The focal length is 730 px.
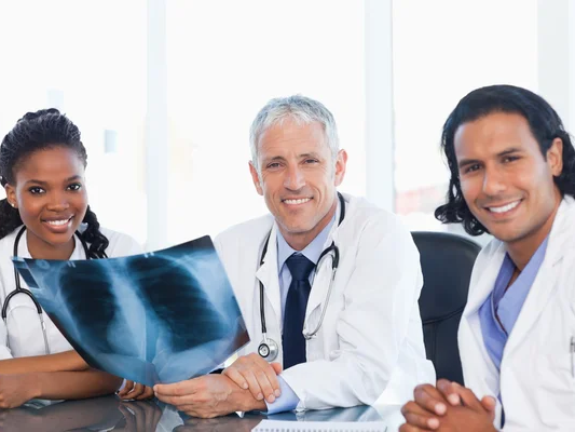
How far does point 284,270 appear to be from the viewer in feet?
6.39

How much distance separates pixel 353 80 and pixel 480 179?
2410 millimetres

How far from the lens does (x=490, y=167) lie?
4.31 ft

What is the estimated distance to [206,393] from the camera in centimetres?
147

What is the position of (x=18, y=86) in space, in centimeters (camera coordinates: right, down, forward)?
(-153, -73, 417)

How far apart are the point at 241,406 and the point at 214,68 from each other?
2.83 metres

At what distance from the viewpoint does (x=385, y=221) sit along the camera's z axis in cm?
189

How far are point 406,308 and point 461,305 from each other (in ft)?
0.84

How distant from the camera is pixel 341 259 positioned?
1847 mm

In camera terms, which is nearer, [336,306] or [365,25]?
[336,306]

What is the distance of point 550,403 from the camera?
1237 mm

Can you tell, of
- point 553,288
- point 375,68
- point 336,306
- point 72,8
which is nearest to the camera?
point 553,288

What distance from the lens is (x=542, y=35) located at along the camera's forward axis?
118 inches

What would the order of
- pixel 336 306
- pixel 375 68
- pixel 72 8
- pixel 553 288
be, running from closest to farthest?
pixel 553 288, pixel 336 306, pixel 375 68, pixel 72 8

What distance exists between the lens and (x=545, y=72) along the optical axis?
9.80 feet

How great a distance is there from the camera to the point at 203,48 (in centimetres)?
406

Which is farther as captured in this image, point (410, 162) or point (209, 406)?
point (410, 162)

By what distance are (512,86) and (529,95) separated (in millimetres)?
37

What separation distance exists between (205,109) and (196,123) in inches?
3.6

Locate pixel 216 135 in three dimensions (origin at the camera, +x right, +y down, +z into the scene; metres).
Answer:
(-0.39, -0.44, 4.01)

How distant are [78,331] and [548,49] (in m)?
2.31

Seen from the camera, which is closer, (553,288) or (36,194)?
(553,288)

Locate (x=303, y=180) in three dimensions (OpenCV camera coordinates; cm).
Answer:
(4, -9, 184)
